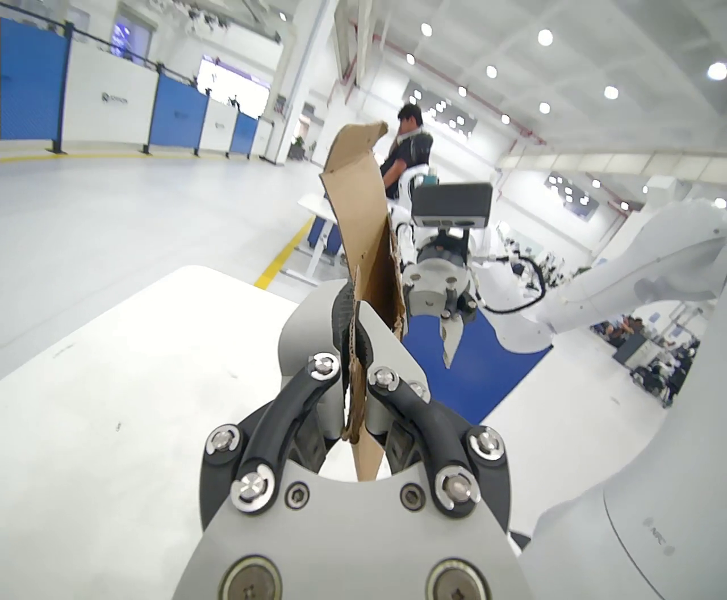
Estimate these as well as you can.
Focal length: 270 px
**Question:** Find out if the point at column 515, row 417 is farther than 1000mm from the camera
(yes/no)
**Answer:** Yes

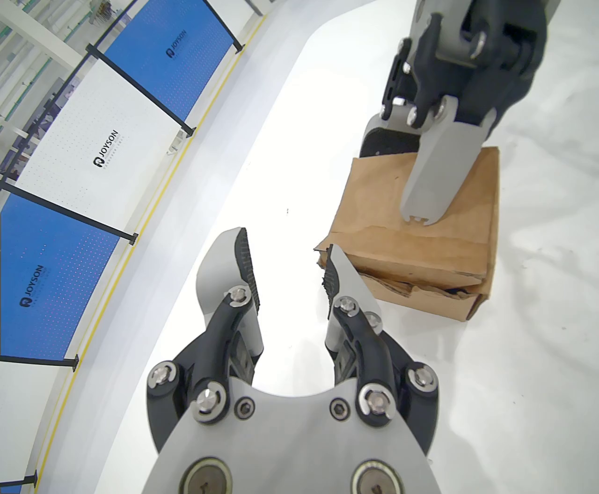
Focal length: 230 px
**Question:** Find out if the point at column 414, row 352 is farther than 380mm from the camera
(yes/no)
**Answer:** No

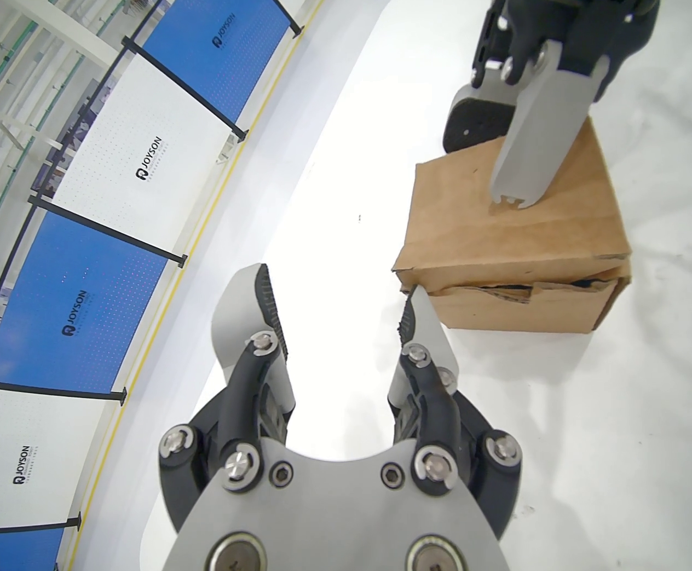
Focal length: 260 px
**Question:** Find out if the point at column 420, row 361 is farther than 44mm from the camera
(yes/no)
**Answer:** Yes

